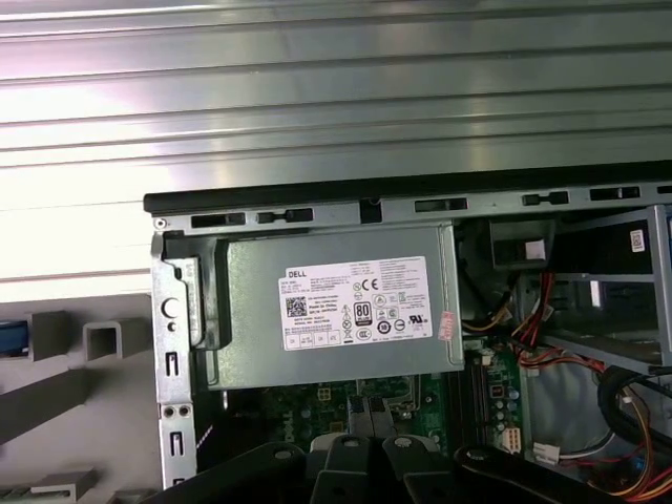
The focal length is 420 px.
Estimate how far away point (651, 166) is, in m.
0.213
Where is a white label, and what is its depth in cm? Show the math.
Pixel: (364, 301)
Opposite edges: (280, 310), (428, 297)
Size in the image = √((428 − 280)² + (310 − 297)²) = 149 px
Actual size ≈ 7.7 cm
Distance = focal length × actual size ÷ size in the image = 420 × 7.7 ÷ 149 = 21.7 cm
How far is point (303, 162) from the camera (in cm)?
37.8
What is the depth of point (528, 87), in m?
0.387
